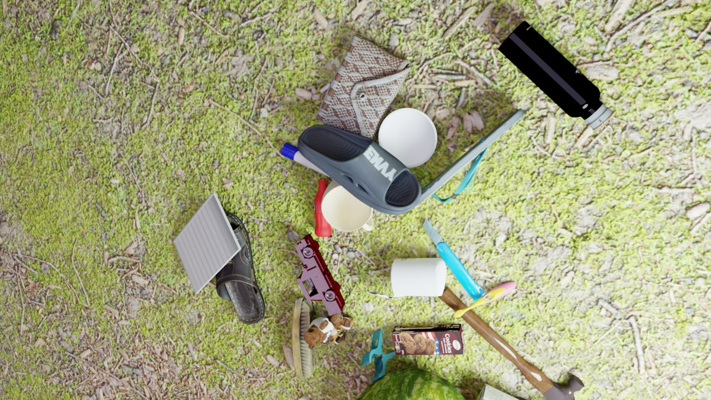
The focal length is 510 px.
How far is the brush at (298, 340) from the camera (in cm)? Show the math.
Opposite edges: (301, 297), (303, 378)
Physical span parallel to the image plane ≈ 18.0 cm
Apparent span = √((303 - 301)² + (378 - 297)²) = 81 px
Distance = focal length · physical span / apparent span = 510 · 18.0 / 81 = 113.3 cm
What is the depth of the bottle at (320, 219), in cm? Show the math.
Opposite edges: (322, 178), (323, 237)
Physical span parallel to the image plane ≈ 12.1 cm
Apparent span = √((323 - 322)² + (237 - 178)²) = 59 px
Distance = focal length · physical span / apparent span = 510 · 12.1 / 59 = 104.6 cm
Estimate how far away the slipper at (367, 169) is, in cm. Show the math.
Opposite edges: (308, 127), (413, 208)
Physical span parallel to the image plane ≈ 23.8 cm
Apparent span = √((413 - 308)² + (208 - 127)²) = 133 px
Distance = focal length · physical span / apparent span = 510 · 23.8 / 133 = 91.3 cm
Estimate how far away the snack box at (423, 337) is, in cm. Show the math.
Opposite edges: (392, 340), (462, 339)
Physical span parallel to the image plane ≈ 14.5 cm
Apparent span = √((462 - 392)² + (340 - 339)²) = 70 px
Distance = focal length · physical span / apparent span = 510 · 14.5 / 70 = 105.6 cm
